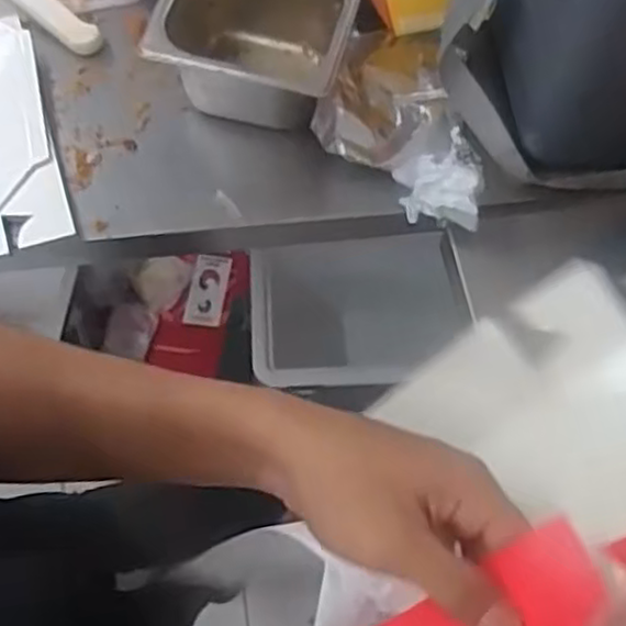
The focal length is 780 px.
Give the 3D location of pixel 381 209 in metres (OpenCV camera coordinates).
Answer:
(0.065, -0.098, 0.724)

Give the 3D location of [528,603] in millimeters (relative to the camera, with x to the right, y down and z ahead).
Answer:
(89, 119, 320)

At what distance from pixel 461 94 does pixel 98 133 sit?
355 millimetres

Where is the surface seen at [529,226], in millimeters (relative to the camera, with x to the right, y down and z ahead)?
(203, -81, 716)

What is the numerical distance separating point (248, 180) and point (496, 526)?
475mm

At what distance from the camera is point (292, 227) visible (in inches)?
28.68

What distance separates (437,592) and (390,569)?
0.021 metres

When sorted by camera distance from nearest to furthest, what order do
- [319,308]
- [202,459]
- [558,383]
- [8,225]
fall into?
[202,459]
[558,383]
[8,225]
[319,308]

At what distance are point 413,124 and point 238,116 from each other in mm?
171

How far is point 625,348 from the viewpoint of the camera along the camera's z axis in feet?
1.407

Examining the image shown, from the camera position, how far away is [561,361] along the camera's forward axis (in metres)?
0.445

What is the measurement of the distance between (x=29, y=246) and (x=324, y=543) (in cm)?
45.7

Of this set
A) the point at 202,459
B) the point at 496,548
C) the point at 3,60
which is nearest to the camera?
the point at 496,548

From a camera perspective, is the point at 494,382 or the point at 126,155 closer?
the point at 494,382

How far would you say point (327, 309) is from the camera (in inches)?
52.68

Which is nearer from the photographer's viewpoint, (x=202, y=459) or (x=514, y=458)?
(x=202, y=459)

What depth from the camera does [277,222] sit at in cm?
71.9

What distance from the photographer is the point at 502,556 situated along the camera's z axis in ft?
1.098

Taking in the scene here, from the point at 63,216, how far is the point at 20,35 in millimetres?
225

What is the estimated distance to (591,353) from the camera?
43.7 cm

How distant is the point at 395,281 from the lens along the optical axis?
129.4 cm

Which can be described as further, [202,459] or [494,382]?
[494,382]

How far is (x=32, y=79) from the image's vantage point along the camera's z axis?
0.756 m
